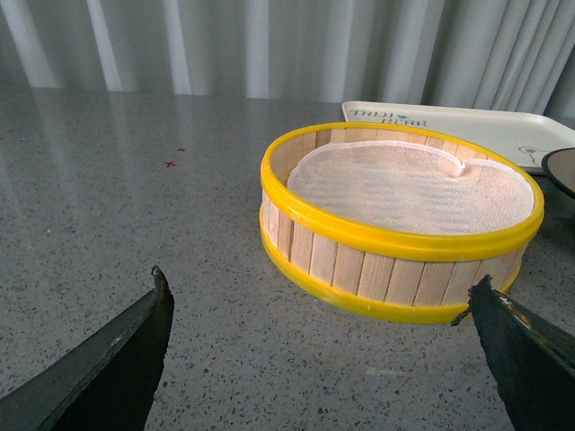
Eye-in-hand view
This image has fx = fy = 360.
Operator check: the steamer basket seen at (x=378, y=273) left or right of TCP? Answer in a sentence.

Pretty sure it's right.

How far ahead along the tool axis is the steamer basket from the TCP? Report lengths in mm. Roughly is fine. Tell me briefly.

Approximately 95 mm.

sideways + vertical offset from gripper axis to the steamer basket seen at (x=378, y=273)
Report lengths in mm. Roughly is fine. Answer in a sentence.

The gripper should go 47 mm right and 67 mm down.

